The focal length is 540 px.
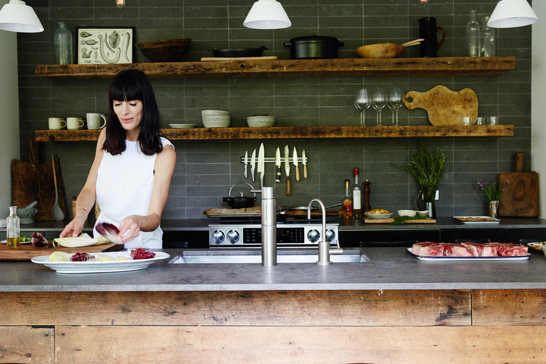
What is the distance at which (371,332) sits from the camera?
1.93 metres

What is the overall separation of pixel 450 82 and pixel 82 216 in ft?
9.99

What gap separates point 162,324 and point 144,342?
3.8 inches

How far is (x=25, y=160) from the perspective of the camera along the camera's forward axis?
4357 millimetres

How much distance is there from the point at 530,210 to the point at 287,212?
1868 mm

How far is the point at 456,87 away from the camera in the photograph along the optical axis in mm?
4287

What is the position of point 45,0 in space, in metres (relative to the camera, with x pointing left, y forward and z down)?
(1.81, 4.33, -1.44)

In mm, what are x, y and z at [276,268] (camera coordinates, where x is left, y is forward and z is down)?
(-15, 2004, 323)

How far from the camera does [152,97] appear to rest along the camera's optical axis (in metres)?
2.45

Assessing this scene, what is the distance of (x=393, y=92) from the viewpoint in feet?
13.4

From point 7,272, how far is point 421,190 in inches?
125

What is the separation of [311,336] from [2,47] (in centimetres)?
341

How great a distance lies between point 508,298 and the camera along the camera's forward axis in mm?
1919

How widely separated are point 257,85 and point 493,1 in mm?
1977

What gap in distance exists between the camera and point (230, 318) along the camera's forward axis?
1.94 meters

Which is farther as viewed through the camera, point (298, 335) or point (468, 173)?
point (468, 173)

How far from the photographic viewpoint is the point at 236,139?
426cm

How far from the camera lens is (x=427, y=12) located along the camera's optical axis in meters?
4.28

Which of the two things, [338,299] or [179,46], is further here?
[179,46]

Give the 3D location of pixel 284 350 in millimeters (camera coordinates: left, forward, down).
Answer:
(-43, 1941, 613)

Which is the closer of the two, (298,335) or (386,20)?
(298,335)
